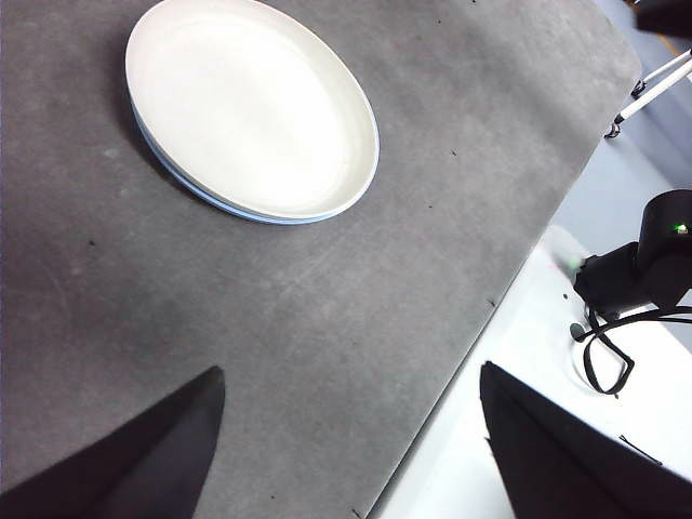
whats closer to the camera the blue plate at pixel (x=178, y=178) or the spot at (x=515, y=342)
The blue plate at pixel (x=178, y=178) is closest.
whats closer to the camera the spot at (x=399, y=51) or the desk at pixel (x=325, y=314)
The desk at pixel (x=325, y=314) is closest.
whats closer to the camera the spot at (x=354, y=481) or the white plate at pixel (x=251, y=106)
The spot at (x=354, y=481) is closest.
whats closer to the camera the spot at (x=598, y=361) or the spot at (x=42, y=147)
The spot at (x=42, y=147) is closest.
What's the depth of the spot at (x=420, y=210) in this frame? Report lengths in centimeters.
45.8 cm, roughly.
